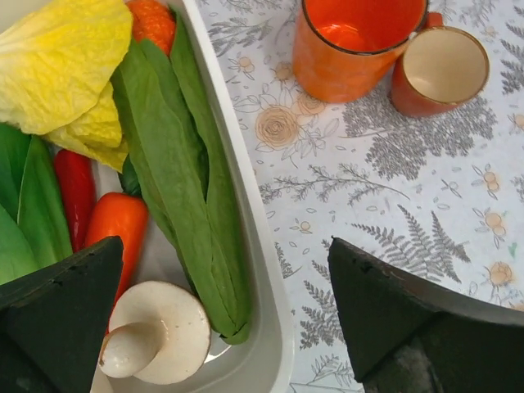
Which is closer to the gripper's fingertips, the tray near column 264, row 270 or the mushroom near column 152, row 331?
tray
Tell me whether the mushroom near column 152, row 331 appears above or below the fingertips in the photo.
below
